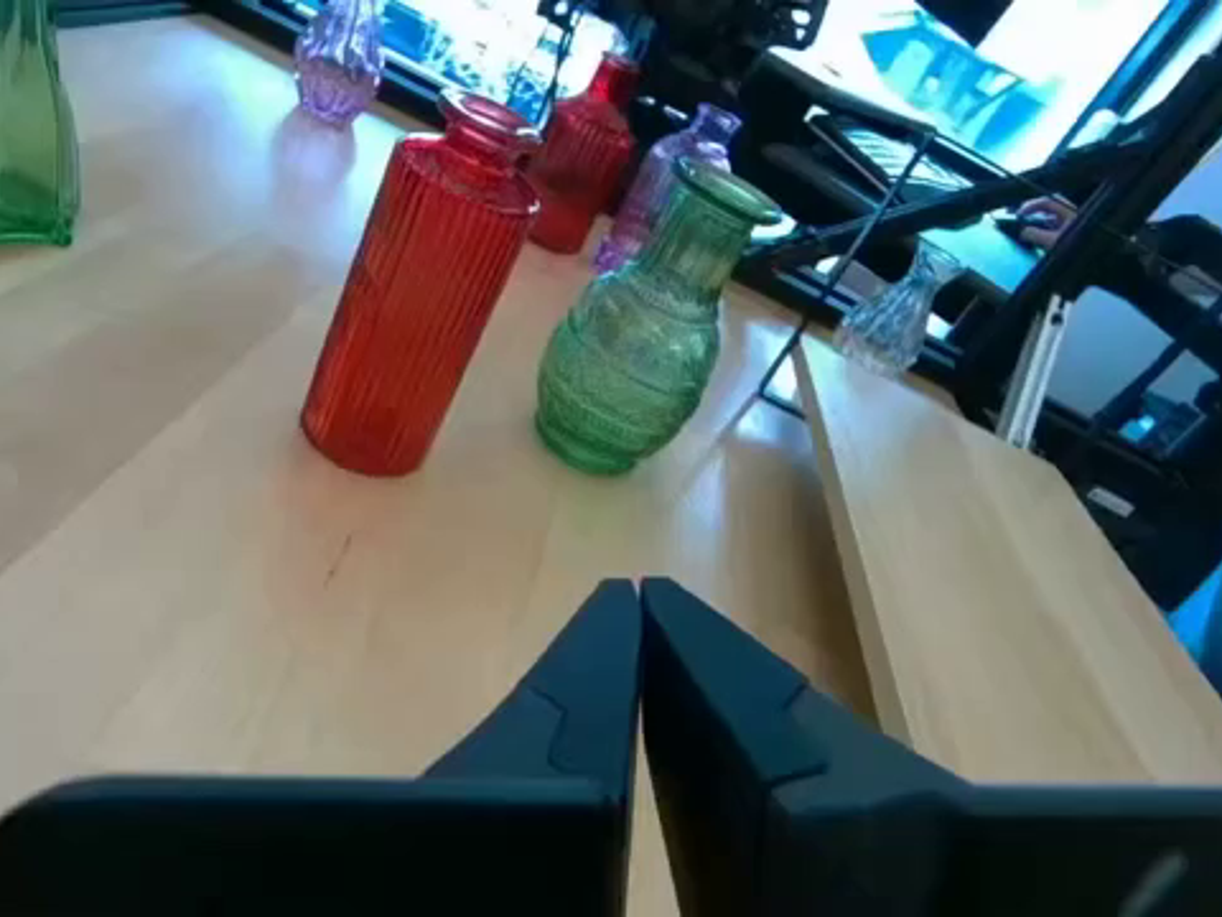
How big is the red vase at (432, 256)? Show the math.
True size ≈ 13.7 cm
Edge pixels: (344, 464), (497, 106)
Size in the image = √((497 − 344)² + (464 − 106)²) = 389 px
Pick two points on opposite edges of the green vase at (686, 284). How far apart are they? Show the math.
True size ≈ 13.7 cm
Edge pixels: (563, 456), (755, 190)
Size in the image = √((755 − 563)² + (456 − 190)²) = 328 px
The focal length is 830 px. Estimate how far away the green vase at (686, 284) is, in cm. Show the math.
Depth = focal length × true size / size in the image = 830 × 13.7 / 328 = 34.7 cm
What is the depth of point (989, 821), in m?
0.035
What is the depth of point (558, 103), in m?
0.565
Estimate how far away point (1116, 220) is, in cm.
61.8
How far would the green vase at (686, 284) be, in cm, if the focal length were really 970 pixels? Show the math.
Depth = focal length × true size / size in the image = 970 × 13.7 / 328 = 40.5 cm
